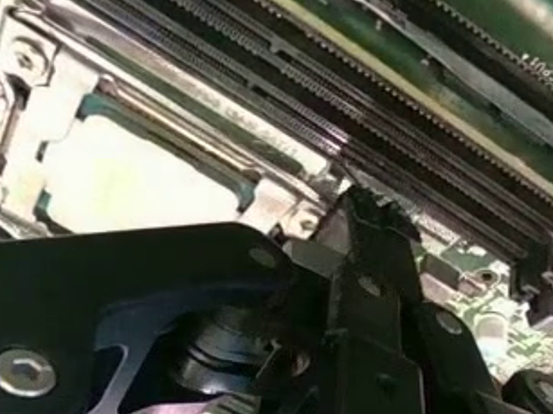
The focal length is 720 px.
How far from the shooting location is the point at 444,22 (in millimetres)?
127

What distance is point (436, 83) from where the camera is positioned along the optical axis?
0.13m

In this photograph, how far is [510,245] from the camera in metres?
0.15

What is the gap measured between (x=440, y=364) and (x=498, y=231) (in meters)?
0.06

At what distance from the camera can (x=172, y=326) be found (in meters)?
0.10

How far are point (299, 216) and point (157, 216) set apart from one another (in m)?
0.04

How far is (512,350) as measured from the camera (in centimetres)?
18.6

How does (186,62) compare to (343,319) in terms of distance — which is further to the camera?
(186,62)

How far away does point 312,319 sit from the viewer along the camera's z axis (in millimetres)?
117

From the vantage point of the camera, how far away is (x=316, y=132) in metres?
0.15

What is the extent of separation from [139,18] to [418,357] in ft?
0.28

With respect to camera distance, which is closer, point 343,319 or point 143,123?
point 343,319

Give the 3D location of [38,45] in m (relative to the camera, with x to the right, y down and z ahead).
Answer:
(-0.048, -0.032, 0.151)

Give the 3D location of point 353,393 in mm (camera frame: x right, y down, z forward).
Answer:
(9, 22, 84)

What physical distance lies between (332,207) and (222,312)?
58 millimetres

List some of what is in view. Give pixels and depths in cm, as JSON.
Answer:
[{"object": "cpu", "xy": [130, 173], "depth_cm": 16.6}]

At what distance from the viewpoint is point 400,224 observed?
6.19 inches

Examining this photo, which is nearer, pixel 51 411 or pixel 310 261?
pixel 51 411
